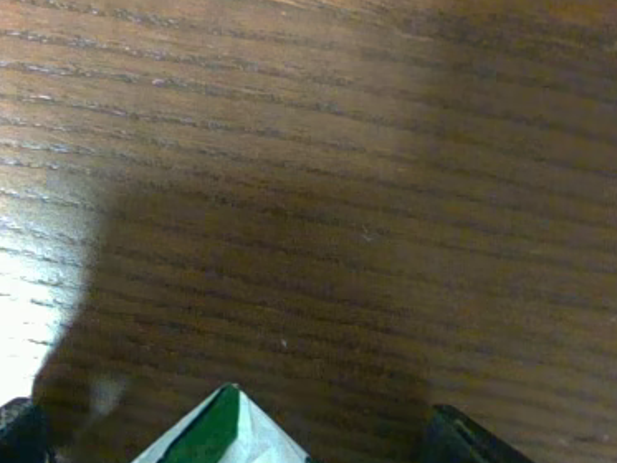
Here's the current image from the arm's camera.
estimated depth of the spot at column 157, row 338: 3.6 in.
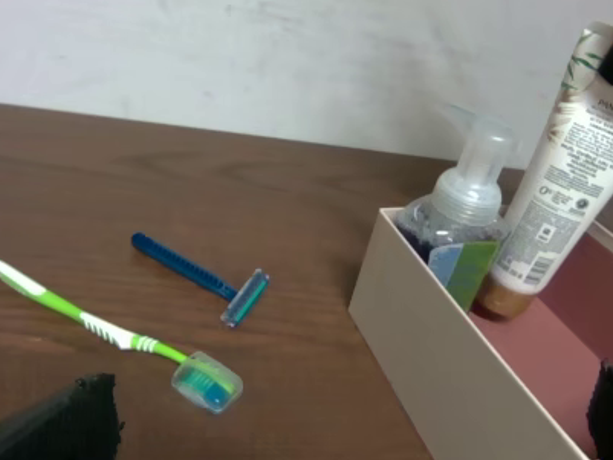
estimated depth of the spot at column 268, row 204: 19.5 in.
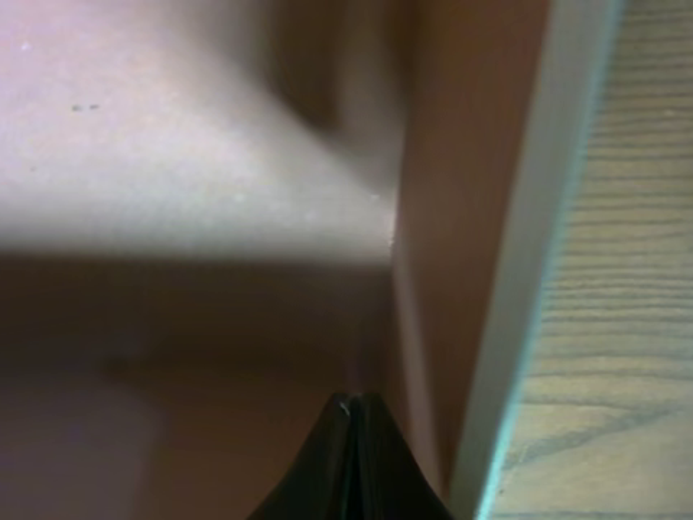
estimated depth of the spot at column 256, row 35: 5.0 in.
